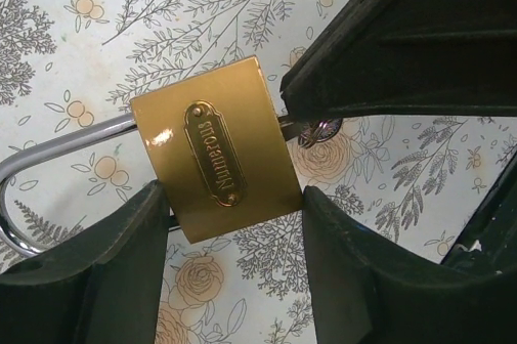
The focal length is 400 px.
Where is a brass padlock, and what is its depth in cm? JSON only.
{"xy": [209, 126], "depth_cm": 13.2}
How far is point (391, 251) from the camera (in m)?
0.085
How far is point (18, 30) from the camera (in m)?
0.223
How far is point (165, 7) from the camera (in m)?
0.240
